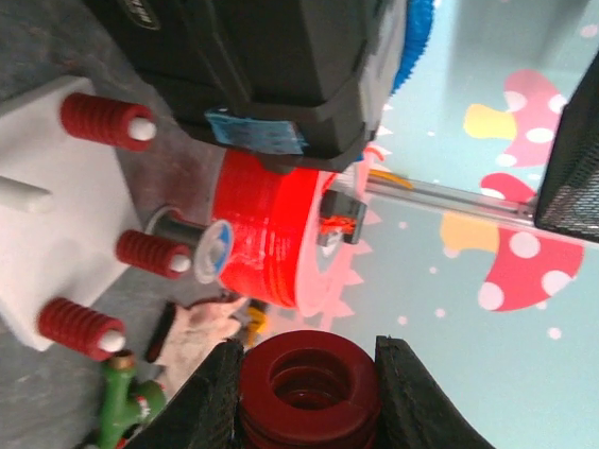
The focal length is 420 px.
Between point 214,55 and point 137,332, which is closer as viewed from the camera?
point 214,55

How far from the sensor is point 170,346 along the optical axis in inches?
17.83

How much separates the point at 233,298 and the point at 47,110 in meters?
0.379

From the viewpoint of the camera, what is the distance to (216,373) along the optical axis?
7.8 cm

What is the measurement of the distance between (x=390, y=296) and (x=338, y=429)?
693 mm

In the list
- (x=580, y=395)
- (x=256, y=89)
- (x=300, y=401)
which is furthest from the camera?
(x=580, y=395)

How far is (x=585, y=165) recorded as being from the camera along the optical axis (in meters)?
0.313

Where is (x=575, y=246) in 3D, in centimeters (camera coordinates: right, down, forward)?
(47.7, 3.8, 69.2)

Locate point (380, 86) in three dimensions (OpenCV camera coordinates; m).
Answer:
(0.064, -0.108, 0.323)

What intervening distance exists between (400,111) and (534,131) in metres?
0.183

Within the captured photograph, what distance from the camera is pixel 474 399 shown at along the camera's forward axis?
665 millimetres

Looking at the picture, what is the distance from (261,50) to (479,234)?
61.0cm

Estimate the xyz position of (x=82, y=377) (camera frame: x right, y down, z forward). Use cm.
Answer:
(-18.6, 13.1, 35.5)

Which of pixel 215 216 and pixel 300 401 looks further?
pixel 215 216

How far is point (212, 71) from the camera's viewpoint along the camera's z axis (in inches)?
11.06

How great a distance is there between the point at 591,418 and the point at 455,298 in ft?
0.890

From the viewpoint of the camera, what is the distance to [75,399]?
354 mm

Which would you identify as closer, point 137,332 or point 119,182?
point 119,182

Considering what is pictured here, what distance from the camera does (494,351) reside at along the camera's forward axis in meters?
0.677

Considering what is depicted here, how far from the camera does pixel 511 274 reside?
2.314 ft

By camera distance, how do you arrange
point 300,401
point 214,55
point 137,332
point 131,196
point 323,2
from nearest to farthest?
point 300,401, point 323,2, point 214,55, point 131,196, point 137,332

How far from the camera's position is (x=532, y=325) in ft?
2.212

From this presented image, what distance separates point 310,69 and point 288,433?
0.219 m
